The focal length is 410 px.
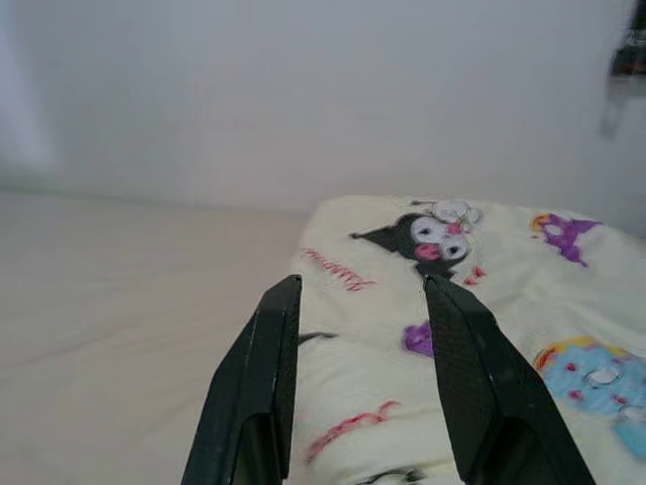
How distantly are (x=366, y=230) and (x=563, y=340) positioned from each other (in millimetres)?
369

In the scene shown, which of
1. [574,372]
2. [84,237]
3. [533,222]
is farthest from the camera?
[84,237]

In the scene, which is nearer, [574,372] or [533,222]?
[574,372]

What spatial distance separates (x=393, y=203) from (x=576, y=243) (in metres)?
0.338

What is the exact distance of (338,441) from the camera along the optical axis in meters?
0.389

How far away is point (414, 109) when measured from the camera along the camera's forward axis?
2.767 feet

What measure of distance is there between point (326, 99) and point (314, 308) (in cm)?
48.0

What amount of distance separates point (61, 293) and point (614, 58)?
3.765 feet

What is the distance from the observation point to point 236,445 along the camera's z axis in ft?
0.204

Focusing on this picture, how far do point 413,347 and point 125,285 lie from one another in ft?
1.875

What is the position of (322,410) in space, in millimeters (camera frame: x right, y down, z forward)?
(-2, 175, 418)

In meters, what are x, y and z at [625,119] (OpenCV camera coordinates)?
(0.581, -0.231, 0.785)

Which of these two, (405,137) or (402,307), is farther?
(405,137)

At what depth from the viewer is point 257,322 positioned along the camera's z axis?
0.084m

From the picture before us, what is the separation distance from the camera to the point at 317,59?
84.2 cm

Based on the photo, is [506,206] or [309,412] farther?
[506,206]

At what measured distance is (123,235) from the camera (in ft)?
3.082

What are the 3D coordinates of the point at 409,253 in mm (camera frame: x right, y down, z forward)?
(152, 24, 730)

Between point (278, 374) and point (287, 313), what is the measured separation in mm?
15

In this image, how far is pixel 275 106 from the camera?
901 millimetres

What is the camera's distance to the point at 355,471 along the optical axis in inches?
14.20

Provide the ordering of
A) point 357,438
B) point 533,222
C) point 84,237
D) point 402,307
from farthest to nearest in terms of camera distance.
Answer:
point 84,237
point 533,222
point 402,307
point 357,438

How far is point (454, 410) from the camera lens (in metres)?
0.088
